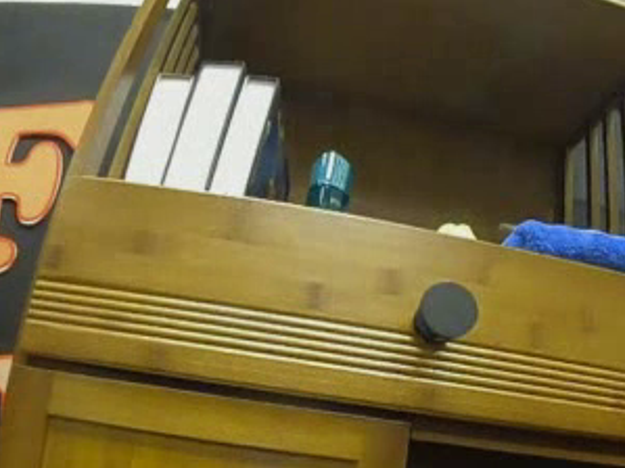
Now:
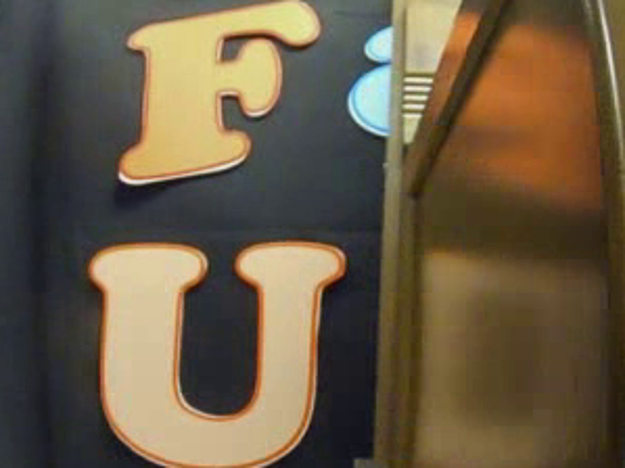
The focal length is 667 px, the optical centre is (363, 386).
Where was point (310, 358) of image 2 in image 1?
hidden
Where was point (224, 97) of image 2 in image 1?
[5, 200]
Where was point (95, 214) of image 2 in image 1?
out of view
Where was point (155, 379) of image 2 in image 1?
out of view
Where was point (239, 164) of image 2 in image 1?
[3, 271]
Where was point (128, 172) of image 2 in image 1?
out of view
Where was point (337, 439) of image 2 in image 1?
out of view
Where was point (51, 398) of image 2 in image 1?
out of view
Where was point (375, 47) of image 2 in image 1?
hidden
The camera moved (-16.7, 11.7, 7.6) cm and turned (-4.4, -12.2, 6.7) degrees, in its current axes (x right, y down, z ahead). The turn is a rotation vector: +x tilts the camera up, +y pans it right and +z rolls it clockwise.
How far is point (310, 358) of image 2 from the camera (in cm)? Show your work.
Match in image 1: hidden, so can't triangulate
Estimated depth ≈ 77.7 cm
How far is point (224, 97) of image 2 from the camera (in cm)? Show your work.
Match in image 1: (5, 200)
Lens distortion: too large to triangulate
Estimated depth ≈ 79.6 cm
